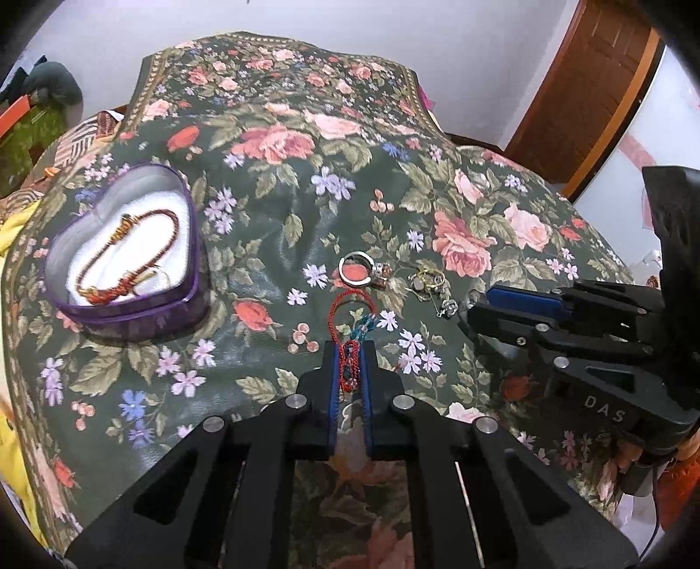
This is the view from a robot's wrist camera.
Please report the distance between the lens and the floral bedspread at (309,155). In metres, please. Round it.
about 0.17 m
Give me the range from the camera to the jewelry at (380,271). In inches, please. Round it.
about 6 in
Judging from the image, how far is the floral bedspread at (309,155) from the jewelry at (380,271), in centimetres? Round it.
about 9 cm
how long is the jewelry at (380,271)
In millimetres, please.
about 31 mm
